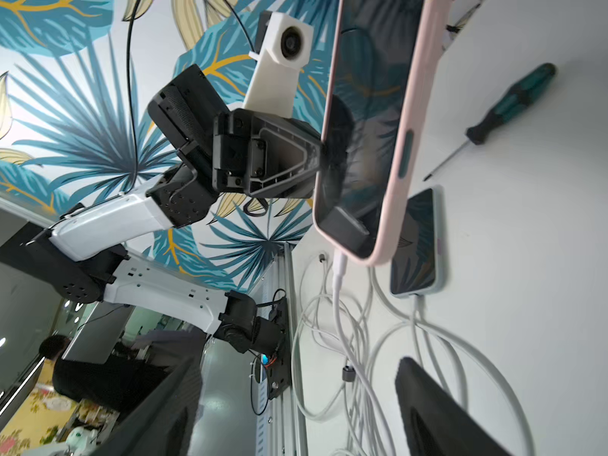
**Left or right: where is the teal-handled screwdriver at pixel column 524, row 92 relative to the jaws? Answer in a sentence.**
Relative to the gripper, the teal-handled screwdriver at pixel column 524, row 92 is on the right.

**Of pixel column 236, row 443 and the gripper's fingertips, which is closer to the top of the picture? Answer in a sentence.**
The gripper's fingertips are nearer the top of the picture than pixel column 236, row 443.

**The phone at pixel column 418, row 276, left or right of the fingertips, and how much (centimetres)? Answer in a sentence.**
The lateral offset of the phone at pixel column 418, row 276 from the gripper fingertips is 15.3 centimetres right.

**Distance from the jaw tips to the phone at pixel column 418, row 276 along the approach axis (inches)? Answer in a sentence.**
In the pointing direction, the distance still to close between the jaws and the phone at pixel column 418, row 276 is 8.0 inches.

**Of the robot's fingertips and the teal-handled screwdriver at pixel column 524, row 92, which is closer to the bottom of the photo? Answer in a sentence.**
The robot's fingertips are closer to the bottom edge than the teal-handled screwdriver at pixel column 524, row 92.

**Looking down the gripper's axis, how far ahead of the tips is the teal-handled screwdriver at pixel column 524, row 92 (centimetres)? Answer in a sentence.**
Depth-wise, along the approach, the teal-handled screwdriver at pixel column 524, row 92 lies in front of the fingers by 27.1 centimetres.

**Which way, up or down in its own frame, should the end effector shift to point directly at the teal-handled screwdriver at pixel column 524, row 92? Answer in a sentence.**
For pointing at the teal-handled screwdriver at pixel column 524, row 92, the required vertical shift in the gripper frame is up.

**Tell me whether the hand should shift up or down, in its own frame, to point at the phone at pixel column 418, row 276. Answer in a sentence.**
To aim directly at the phone at pixel column 418, row 276, the end effector must shift, in its own frame, down.

